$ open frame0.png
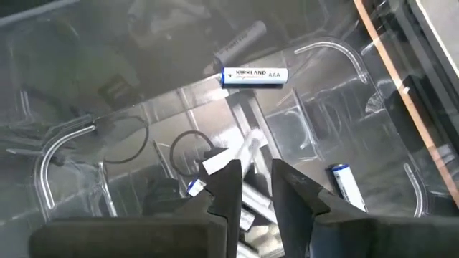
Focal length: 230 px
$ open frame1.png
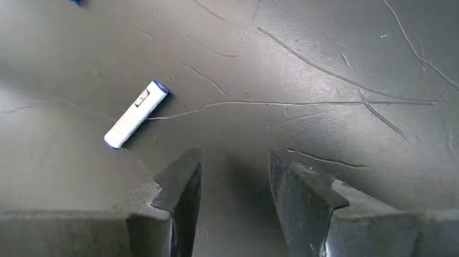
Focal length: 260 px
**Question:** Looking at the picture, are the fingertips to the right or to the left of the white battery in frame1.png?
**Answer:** right

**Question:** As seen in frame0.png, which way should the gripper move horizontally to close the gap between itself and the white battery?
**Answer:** right

